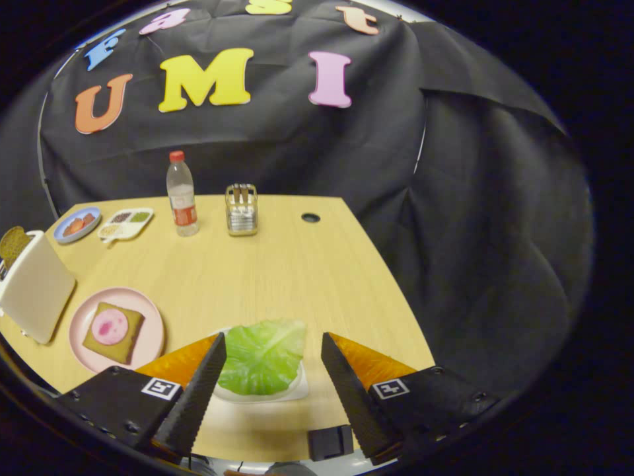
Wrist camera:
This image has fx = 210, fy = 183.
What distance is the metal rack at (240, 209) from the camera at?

445mm.

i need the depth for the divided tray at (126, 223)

420mm.

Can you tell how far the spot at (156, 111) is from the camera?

472mm.

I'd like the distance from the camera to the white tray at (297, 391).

214mm.

